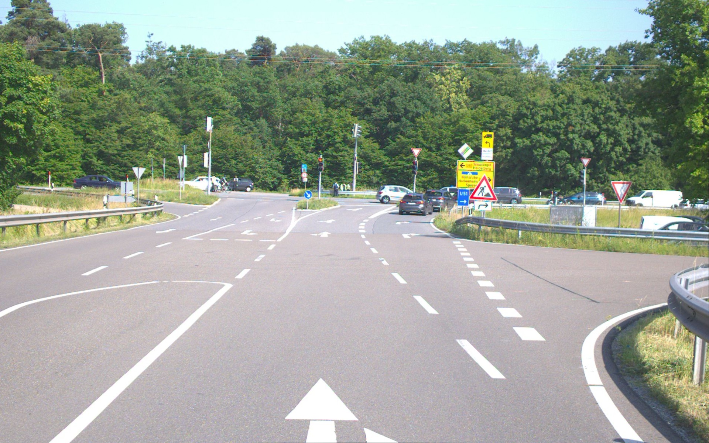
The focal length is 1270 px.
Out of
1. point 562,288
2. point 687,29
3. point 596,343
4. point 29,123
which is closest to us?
point 596,343

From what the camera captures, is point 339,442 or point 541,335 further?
point 541,335

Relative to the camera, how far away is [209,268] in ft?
85.5

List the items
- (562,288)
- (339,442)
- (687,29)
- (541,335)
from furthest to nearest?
1. (687,29)
2. (562,288)
3. (541,335)
4. (339,442)

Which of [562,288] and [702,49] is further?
[702,49]

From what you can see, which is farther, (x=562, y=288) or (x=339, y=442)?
(x=562, y=288)

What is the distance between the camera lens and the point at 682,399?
9.92m

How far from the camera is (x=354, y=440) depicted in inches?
314

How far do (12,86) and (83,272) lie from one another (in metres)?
45.1

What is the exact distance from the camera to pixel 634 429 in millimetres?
8629

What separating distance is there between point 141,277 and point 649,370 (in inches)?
521

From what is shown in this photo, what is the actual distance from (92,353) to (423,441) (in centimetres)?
494

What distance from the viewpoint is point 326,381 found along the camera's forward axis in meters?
10.5

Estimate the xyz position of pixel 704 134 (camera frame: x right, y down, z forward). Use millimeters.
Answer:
(11898, -2771, 42674)

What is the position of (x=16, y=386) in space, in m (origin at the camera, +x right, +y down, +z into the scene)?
(-2.64, 1.33, 9.95)

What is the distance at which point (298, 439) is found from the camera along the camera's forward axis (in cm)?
805

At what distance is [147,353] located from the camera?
1212cm

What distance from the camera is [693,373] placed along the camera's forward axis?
10761mm

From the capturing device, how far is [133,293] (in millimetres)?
19369

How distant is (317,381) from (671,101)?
3534 cm

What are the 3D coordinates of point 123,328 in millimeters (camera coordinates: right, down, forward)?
(-2588, 1249, 14296)

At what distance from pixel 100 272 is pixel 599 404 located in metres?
15.6

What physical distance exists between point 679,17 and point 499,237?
1013 cm
